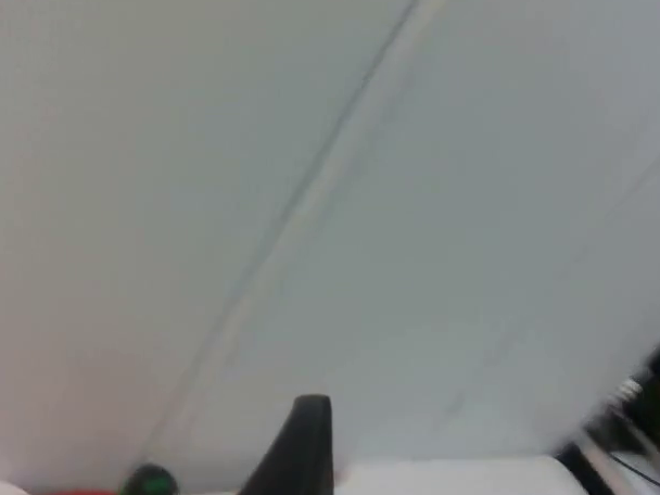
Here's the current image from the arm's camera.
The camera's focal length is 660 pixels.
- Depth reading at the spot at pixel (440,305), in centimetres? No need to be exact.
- 70 centimeters.
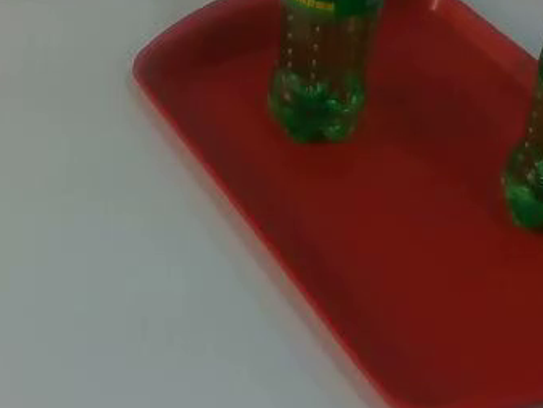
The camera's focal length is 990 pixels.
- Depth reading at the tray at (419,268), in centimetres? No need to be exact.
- 57 centimeters.
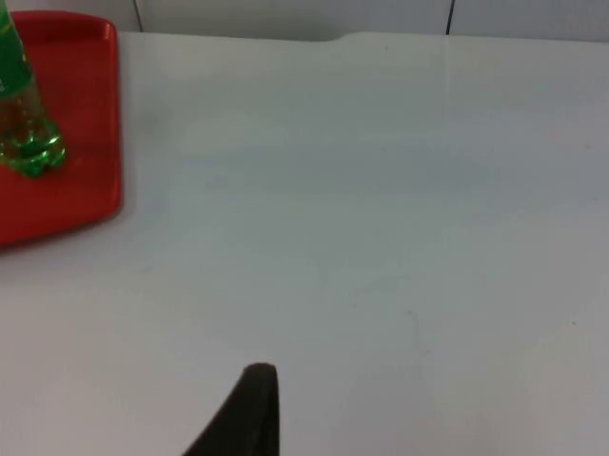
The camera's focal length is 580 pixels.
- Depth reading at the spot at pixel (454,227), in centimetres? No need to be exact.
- 51 centimeters.
